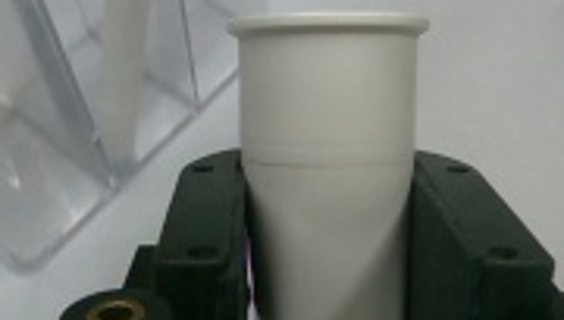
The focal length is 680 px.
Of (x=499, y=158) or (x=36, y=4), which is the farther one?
(x=499, y=158)

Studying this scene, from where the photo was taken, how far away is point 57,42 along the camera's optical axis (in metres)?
0.17

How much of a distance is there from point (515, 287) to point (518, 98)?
20.3 cm

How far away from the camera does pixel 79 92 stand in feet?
0.61

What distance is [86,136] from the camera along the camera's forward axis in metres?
0.20

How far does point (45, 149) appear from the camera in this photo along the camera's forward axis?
0.18 meters

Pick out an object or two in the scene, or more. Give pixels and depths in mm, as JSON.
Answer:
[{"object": "white stick", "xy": [133, 7], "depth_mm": 184}]

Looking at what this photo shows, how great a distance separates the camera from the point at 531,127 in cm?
24.9

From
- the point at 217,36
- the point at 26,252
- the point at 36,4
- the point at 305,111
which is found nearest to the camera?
the point at 305,111

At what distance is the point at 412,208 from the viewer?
89 mm

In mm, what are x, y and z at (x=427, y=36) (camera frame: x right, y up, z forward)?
(57, 47, 272)

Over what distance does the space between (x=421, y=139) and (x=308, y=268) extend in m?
0.17

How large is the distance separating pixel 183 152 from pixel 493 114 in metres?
0.11

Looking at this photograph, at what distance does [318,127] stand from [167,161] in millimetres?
165

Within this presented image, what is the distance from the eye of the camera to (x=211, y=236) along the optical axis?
76mm

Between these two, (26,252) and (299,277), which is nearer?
(299,277)

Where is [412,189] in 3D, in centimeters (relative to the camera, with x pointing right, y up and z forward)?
(1.7, -0.4, 8.9)

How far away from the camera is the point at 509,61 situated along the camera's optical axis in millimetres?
265
